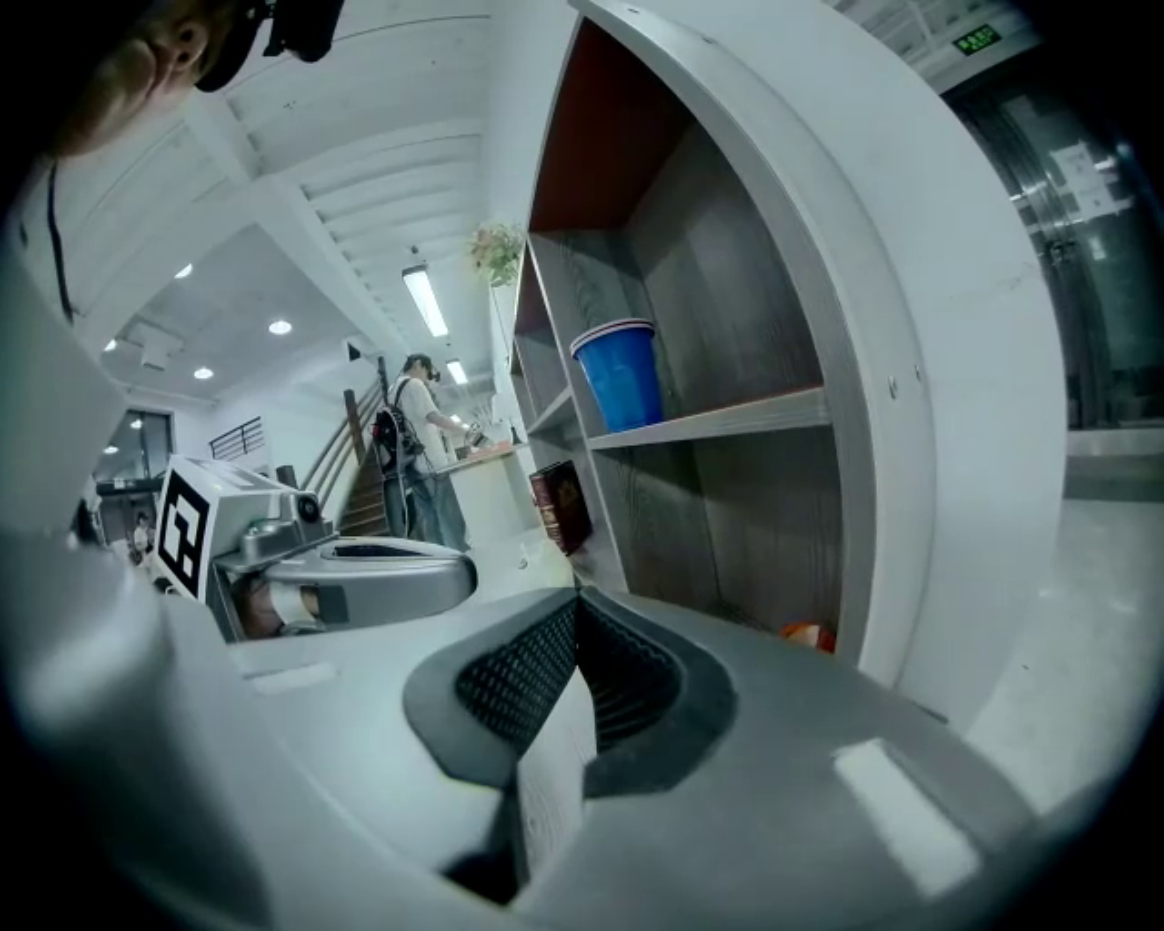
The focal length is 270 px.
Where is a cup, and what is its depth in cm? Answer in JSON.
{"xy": [621, 373], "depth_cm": 20.8}
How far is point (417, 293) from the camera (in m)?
1.86
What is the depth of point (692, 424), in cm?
13.0
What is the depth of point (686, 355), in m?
0.30
